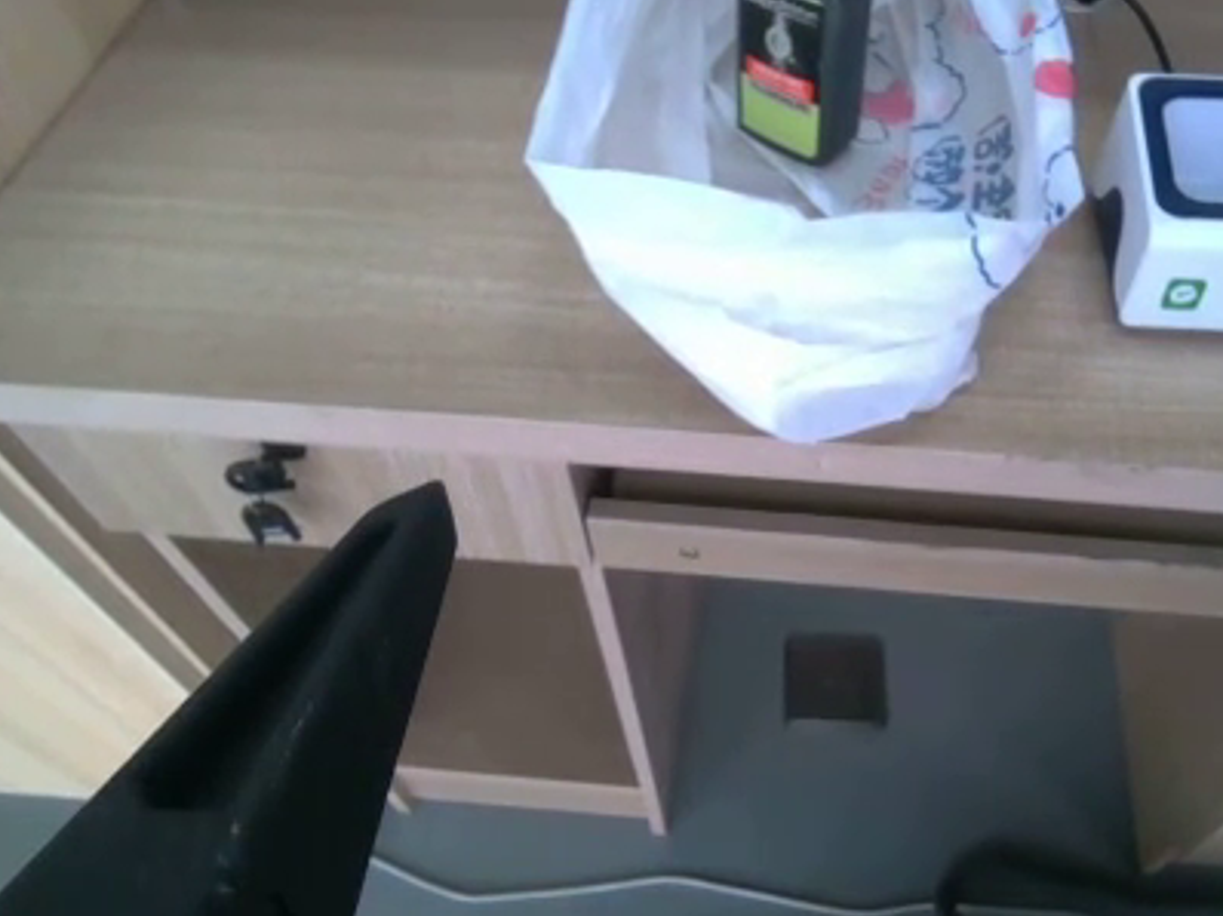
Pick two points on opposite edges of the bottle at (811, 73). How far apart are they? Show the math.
Physical size ≈ 6.5 cm
Edges: (739, 73), (861, 73)
Apparent size = 861 − 739 = 122 px
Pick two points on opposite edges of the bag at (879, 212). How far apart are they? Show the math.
Physical size ≈ 21.9 cm
Edges: (557, 212), (1070, 212)
Apparent size = 1070 − 557 = 513 px
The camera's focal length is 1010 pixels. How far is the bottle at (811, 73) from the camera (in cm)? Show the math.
Depth = focal length × physical size / apparent size = 1010 × 6.5 / 122 = 53.8 cm
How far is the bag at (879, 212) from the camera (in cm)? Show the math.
Depth = focal length × physical size / apparent size = 1010 × 21.9 / 513 = 43.1 cm
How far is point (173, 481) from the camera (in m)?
0.543
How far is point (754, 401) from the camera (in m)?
0.434
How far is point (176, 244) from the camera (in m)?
0.517
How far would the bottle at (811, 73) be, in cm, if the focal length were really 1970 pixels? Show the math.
Depth = focal length × physical size / apparent size = 1970 × 6.5 / 122 = 105.0 cm
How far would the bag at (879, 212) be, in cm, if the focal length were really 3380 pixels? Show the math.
Depth = focal length × physical size / apparent size = 3380 × 21.9 / 513 = 144.3 cm
